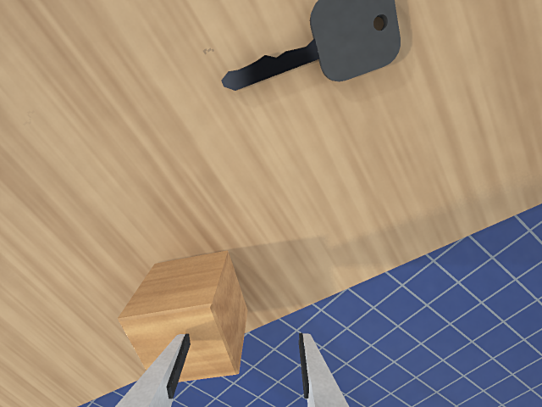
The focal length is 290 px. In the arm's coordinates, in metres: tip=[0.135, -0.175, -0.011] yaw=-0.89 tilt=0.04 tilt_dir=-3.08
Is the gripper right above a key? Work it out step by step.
Key: at (334, 43)
Going straight down, the gripper lands at: (253, 275)
Gap right in the image ~ 0.026 m
Gap up in the image ~ 0.084 m
Image right, in the arm's axes = (cos(yaw), sin(yaw)) = (cos(-0.89), sin(-0.89)) = (0.629, -0.777)
Image up, in the arm's axes = (-sin(yaw), cos(yaw)) = (0.777, 0.629)
Move = gap right * image right + gap up * image up = 0.026 * (0.629, -0.777) + 0.084 * (0.777, 0.629) = (0.082, 0.033) m
Target = tip + move = (0.135, -0.175) + (0.082, 0.033) = (0.217, -0.142) m
Length of the move = sqrt(0.082**2 + 0.033**2) = 0.088 m
Lined up (within 0.02 m)? 0.088 >= 0.02, so no
